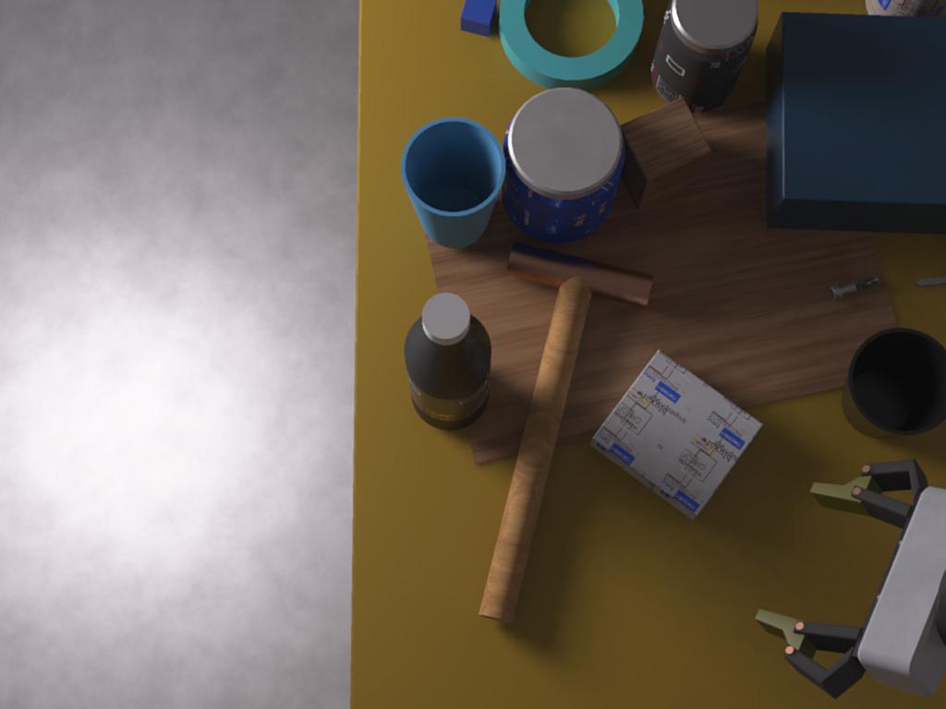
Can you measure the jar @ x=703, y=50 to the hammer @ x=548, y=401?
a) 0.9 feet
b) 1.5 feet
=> a)
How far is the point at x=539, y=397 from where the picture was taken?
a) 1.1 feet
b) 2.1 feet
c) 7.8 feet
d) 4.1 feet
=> d)
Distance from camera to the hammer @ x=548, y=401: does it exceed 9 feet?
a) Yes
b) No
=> b)
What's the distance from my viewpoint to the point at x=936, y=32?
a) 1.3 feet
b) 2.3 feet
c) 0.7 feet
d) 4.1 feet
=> d)
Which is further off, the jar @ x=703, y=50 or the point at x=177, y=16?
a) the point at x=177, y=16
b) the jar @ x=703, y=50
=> a)
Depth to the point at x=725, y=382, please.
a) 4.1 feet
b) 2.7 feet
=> a)
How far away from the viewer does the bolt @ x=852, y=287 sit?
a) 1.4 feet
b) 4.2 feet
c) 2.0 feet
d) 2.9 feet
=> b)
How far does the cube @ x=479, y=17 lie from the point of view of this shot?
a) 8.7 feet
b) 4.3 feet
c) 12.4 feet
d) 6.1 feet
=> b)
